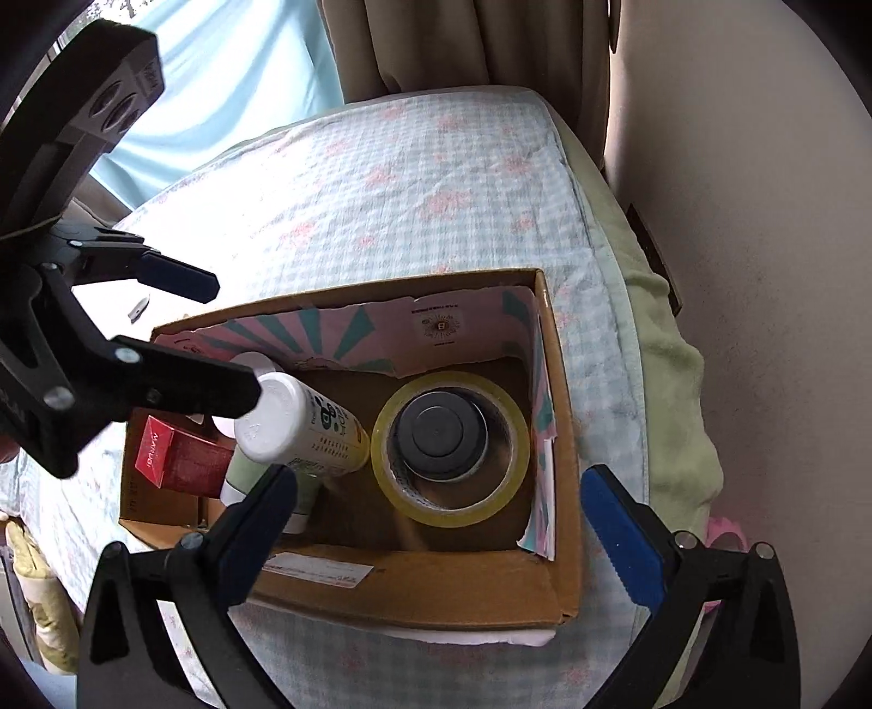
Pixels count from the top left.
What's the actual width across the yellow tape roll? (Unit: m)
The yellow tape roll has a width of 0.096 metres.

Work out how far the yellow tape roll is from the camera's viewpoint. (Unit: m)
The range from the camera to the yellow tape roll is 0.196 metres.

